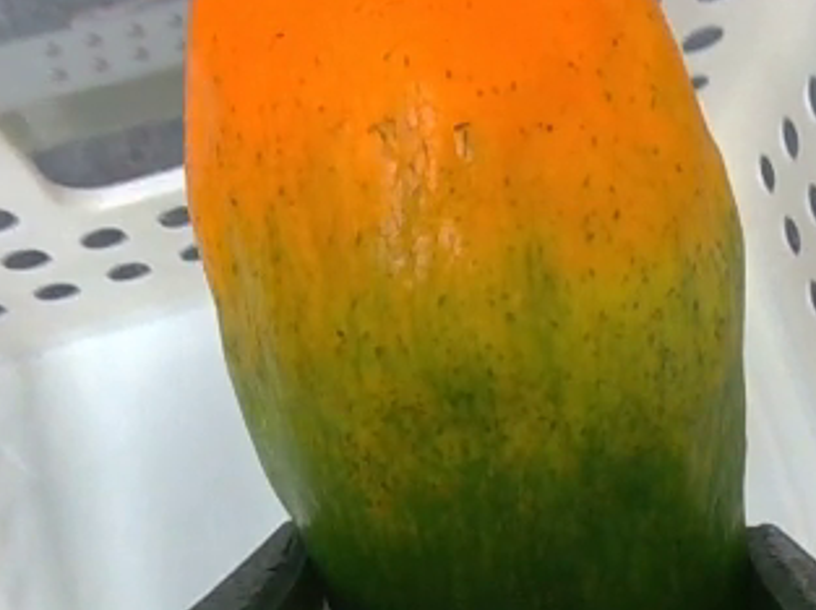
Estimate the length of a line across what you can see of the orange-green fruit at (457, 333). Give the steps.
Real size ≈ 5.0 cm
Opposite edges: (237, 383), (740, 270)
Size in the image = sqrt((740 - 237)^2 + (383 - 270)^2) = 516 px
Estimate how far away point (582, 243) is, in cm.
9.6
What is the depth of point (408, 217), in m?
0.093
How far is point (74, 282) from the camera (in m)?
0.219
